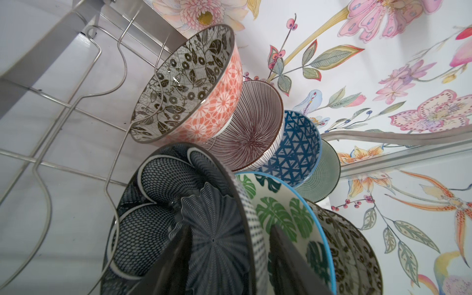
the striped bowl at (252,128) along-axis offset from the fingertips (centimetres) = 14.5
the green leaf bowl at (278,212) range from camera (centimetres) = 15.7
EE-frame delta to the black-and-white floral bowl at (188,84) (centimetres; positive means left and down and forward) = [4.5, -5.4, 14.0]
gripper lateral delta to the pale green bowl at (324,173) (centimetres; use signs: + is left) = -14.7
measured fingertip distance to the blue triangle bowl at (296,148) (centimetres) = 19.7
L/R of the green leaf bowl at (278,212) w.r.t. gripper = right
